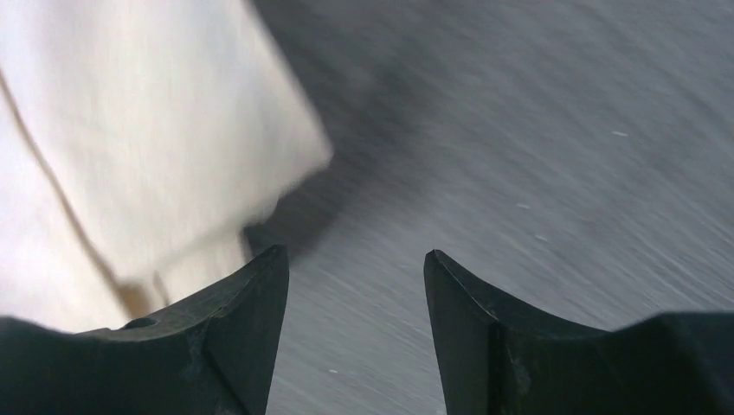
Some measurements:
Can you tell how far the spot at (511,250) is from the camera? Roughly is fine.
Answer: 8 in from the camera.
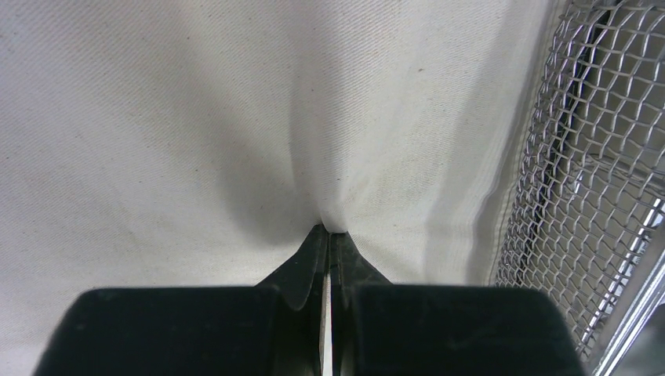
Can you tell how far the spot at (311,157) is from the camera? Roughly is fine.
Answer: 5 in from the camera.
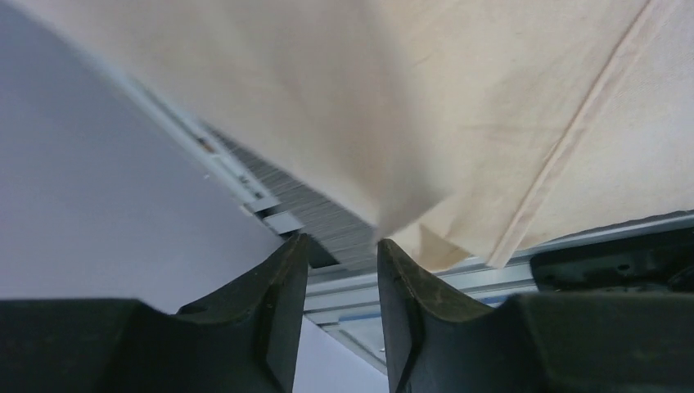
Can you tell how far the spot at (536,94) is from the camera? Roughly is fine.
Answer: 6 in from the camera.
